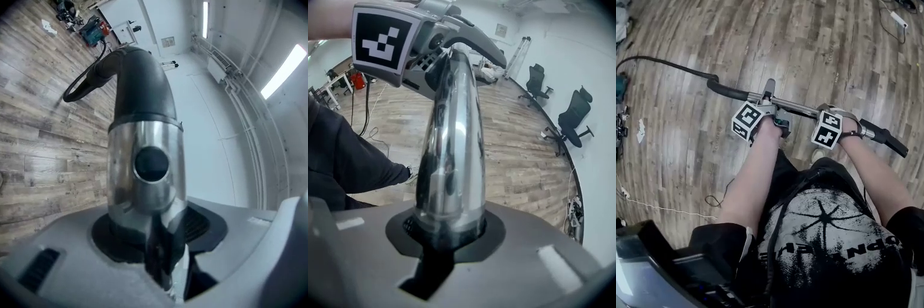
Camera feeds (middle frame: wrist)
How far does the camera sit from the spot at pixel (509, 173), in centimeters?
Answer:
94.1 centimeters.
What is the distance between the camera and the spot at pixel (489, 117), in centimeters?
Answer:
133.1 centimeters.
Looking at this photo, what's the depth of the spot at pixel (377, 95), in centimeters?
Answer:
125.3 centimeters.
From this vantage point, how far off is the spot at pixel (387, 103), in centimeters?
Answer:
115.8 centimeters.
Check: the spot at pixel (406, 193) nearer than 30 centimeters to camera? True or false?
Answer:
False.
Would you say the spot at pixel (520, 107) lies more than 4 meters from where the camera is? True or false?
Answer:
False.
